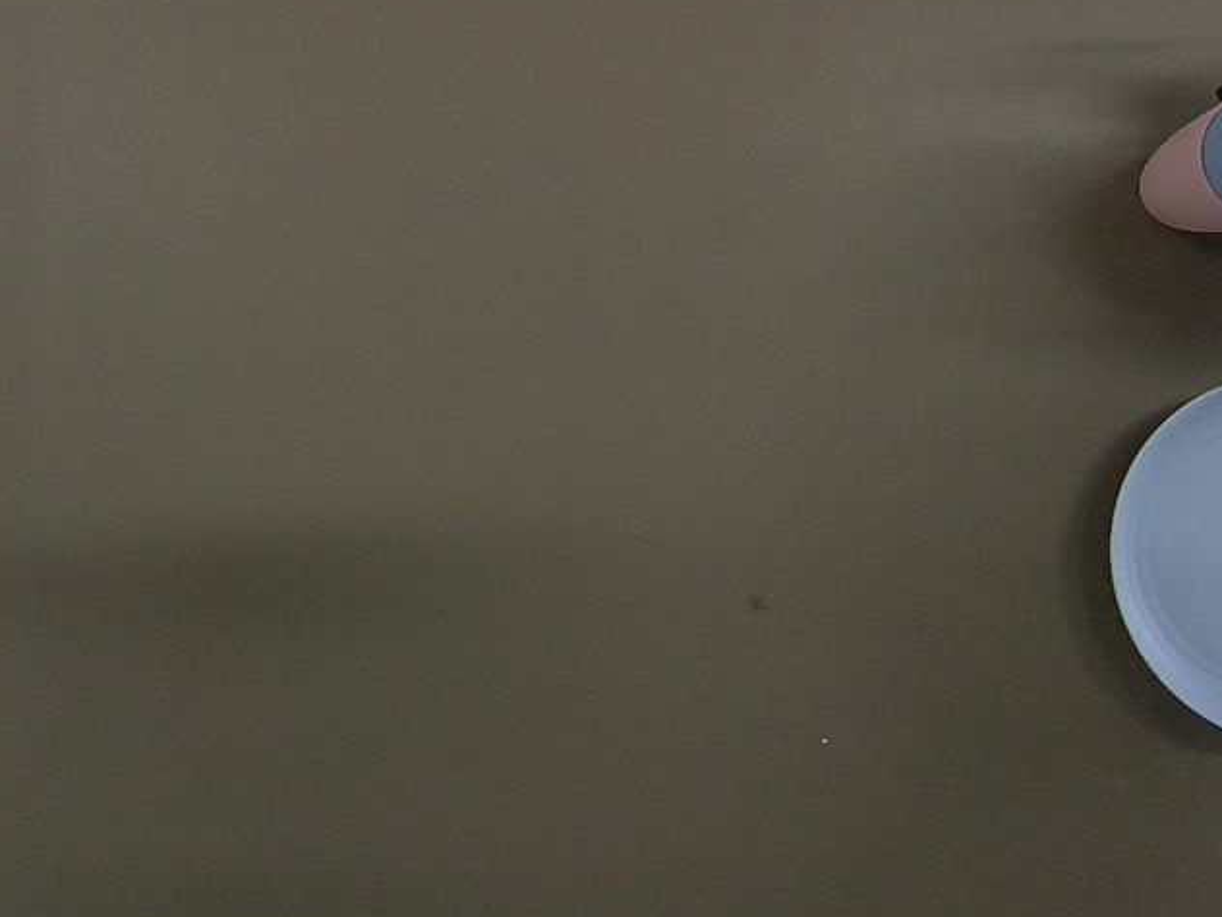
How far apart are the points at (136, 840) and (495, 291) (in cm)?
40.6
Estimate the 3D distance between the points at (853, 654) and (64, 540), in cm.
50.4
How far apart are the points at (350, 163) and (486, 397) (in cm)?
17.8
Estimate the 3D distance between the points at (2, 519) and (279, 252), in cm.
24.3
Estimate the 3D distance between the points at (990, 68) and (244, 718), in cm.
63.7
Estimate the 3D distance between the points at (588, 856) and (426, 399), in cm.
29.7
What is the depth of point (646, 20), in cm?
88.0
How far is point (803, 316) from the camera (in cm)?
85.5
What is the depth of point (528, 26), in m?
0.88
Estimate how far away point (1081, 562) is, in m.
0.84
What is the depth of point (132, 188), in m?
0.87
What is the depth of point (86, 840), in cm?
81.6
